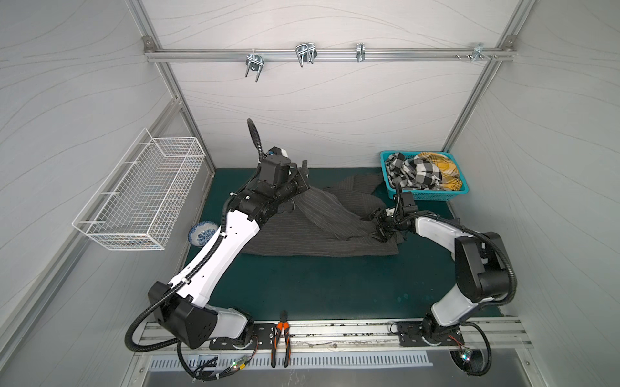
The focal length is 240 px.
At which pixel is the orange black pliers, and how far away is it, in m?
(283, 325), 0.761 m
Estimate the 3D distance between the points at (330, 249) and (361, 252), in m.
0.122
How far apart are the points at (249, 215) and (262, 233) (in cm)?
52.5
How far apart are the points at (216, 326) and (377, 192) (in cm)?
87.4
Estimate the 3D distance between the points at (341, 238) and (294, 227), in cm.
20.8
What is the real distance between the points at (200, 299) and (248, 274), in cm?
56.4
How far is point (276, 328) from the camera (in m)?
0.760
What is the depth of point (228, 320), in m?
0.555
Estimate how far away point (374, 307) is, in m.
0.824
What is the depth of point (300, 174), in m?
0.642
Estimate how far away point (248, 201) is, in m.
0.506
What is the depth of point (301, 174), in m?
0.642
